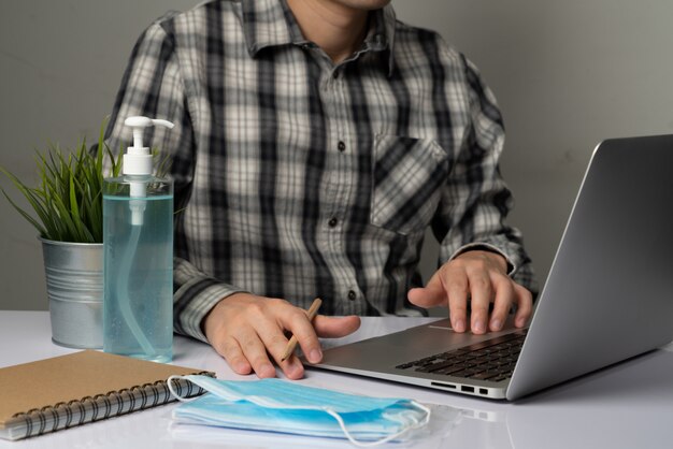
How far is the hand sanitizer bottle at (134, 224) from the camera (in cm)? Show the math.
Edges: (138, 116), (137, 358)
Real size: about 20.8 cm
Size in the image = sqrt((138 - 137)^2 + (358 - 116)^2) = 242 px
Focal length: about 1640 px
Depth = focal length * real size / size in the image = 1640 * 20.8 / 242 = 141.0 cm
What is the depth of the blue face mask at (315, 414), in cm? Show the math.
Edges: (170, 393), (424, 426)
Real size: about 19.6 cm
Size in the image = sqrt((424 - 170)^2 + (426 - 393)^2) = 256 px
Depth = focal length * real size / size in the image = 1640 * 19.6 / 256 = 125.6 cm
